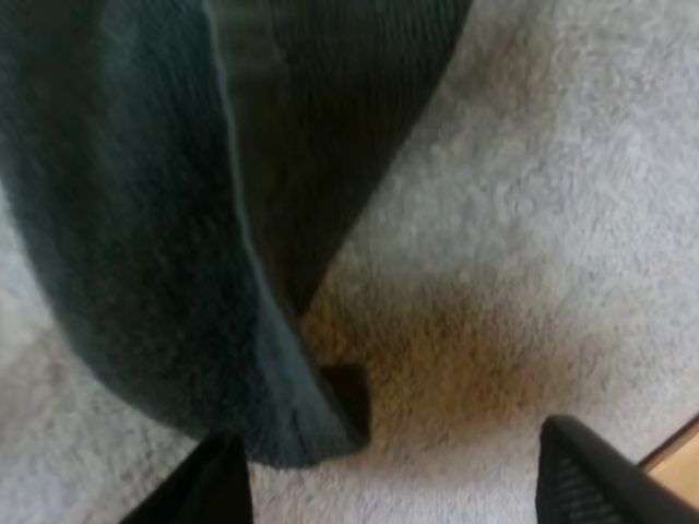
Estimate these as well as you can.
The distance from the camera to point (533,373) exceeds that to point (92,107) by 48 millimeters.
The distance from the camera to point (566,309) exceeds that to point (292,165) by 34 millimeters.
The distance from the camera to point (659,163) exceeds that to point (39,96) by 32 millimeters.
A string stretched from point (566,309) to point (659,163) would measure 47 millimeters.
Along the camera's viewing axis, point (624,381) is 198 millimeters out.
